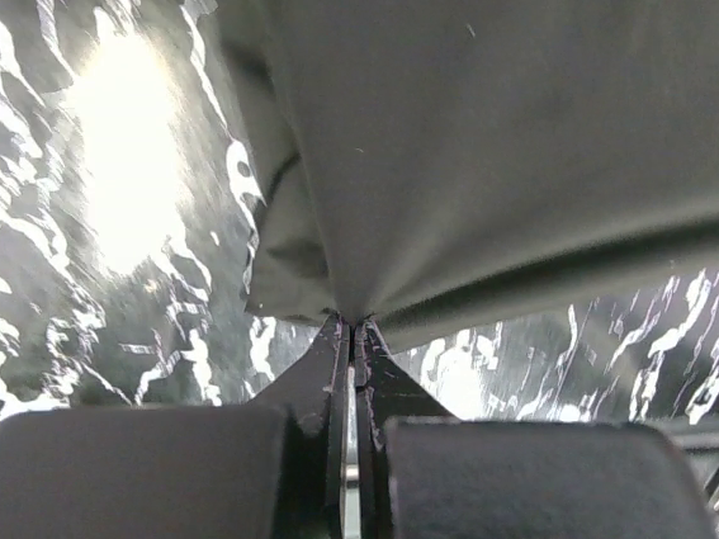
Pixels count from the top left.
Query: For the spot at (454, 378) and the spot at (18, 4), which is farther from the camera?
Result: the spot at (454, 378)
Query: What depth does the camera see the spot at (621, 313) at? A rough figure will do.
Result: 33 centimetres
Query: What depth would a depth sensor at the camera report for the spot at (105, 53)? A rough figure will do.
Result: 20 centimetres
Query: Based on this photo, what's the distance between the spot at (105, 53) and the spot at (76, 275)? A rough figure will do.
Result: 11 centimetres
